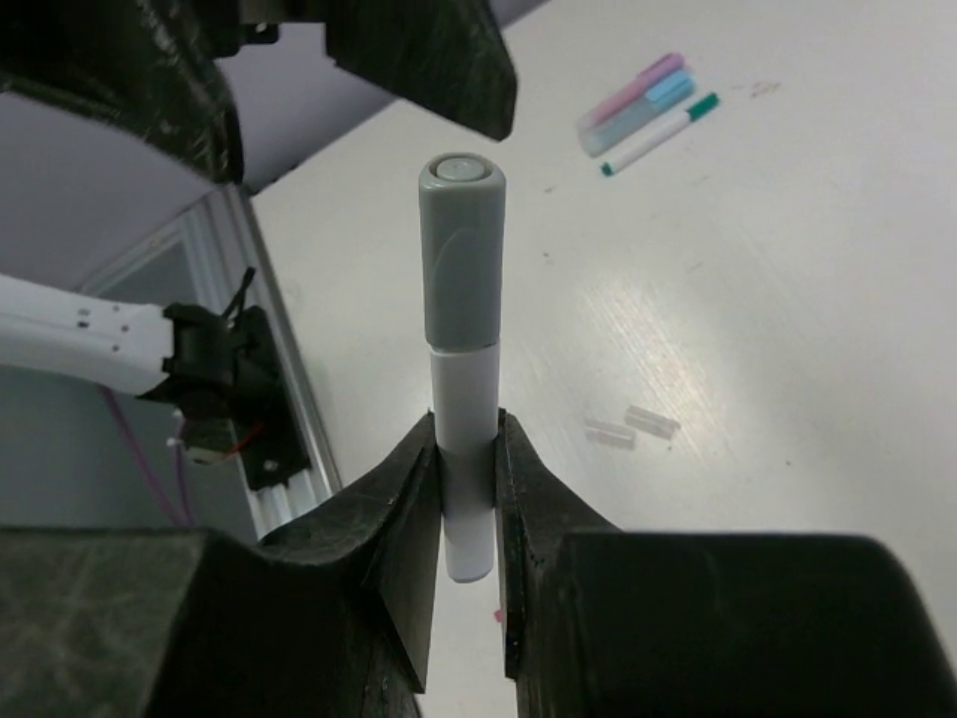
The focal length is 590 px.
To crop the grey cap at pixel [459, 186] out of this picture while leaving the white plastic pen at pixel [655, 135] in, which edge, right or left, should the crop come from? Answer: left
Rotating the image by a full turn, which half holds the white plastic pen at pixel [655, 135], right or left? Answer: right
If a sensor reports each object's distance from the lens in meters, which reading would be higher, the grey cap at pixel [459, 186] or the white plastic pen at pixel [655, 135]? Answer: the white plastic pen
